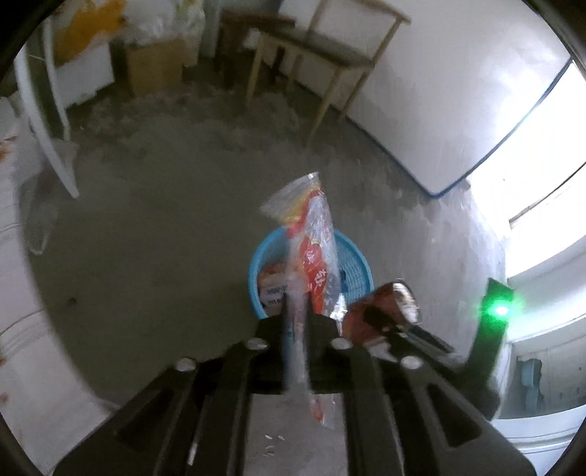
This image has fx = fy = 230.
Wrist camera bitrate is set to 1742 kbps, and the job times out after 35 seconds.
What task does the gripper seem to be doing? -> It seems to be dropping a crumpled wrapper into a bin.
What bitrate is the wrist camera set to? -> 1742 kbps
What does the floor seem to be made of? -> It looks like smooth grey concrete.
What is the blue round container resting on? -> It is resting on the grey floor.
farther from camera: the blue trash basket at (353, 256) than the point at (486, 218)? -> No
